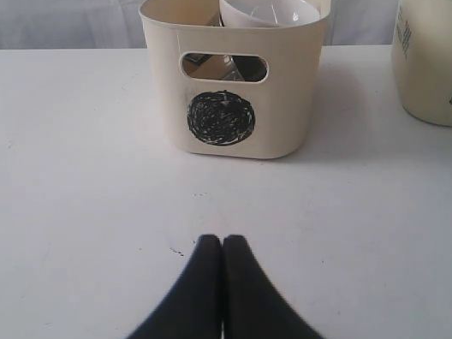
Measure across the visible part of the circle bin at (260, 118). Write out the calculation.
Real size ≈ 15.4 cm
Edge pixels: (151, 62), (318, 62)
Size in the image = 318 − 151 = 167 px
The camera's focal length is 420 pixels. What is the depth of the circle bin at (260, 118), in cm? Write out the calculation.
Depth = focal length × real size / size in the image = 420 × 15.4 / 167 = 38.7 cm
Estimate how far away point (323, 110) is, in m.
0.53
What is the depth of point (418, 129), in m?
0.48
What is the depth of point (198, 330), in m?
0.07
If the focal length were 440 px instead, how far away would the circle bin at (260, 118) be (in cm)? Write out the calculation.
Depth = focal length × real size / size in the image = 440 × 15.4 / 167 = 40.6 cm
